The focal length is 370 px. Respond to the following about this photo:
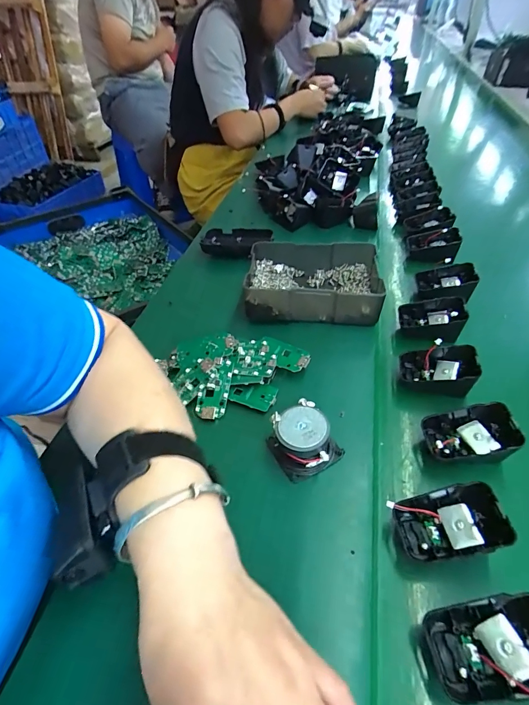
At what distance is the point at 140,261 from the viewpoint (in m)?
0.992

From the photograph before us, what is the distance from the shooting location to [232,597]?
176 millimetres

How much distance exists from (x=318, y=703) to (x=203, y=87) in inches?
47.92

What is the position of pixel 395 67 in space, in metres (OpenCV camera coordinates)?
(0.696, -1.514, 1.958)

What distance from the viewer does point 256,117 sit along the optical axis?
99.7 cm

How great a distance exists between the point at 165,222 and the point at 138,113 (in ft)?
2.261

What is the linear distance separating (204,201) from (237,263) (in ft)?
2.492

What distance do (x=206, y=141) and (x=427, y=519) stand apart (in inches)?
45.63

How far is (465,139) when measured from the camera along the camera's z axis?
2.071m

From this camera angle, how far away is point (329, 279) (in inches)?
19.52

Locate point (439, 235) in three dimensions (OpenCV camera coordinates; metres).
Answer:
(0.245, -0.163, 0.515)

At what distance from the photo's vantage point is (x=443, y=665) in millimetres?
220

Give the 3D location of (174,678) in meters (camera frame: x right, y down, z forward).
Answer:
(-0.037, 0.134, 0.152)

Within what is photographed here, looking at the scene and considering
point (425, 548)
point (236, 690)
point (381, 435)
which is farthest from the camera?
point (381, 435)

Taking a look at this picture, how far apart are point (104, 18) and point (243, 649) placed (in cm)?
199.0

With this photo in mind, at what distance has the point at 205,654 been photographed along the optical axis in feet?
0.505

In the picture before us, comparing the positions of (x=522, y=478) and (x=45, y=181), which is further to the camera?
(x=45, y=181)

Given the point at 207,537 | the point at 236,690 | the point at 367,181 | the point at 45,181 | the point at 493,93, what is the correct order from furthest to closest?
1. the point at 45,181
2. the point at 493,93
3. the point at 367,181
4. the point at 207,537
5. the point at 236,690

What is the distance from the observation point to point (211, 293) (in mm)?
613

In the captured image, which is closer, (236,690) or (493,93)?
(236,690)

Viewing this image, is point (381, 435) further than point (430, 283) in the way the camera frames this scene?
No

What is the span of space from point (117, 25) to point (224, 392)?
1.784 meters

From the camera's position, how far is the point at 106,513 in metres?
0.222
